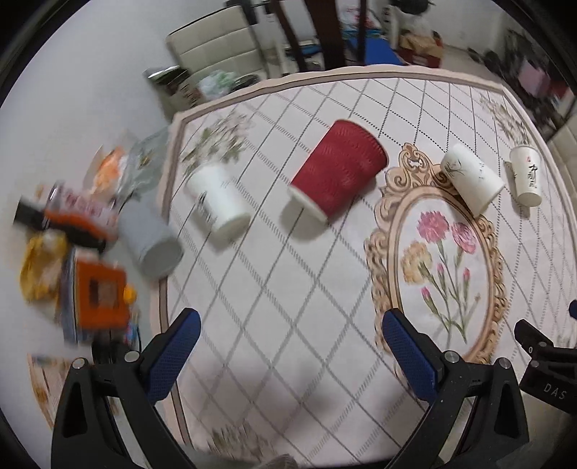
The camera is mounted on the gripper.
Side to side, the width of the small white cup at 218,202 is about 0.059 meters.
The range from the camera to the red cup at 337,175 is 0.222 meters.
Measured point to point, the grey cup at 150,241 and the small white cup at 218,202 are 0.108 meters apart.
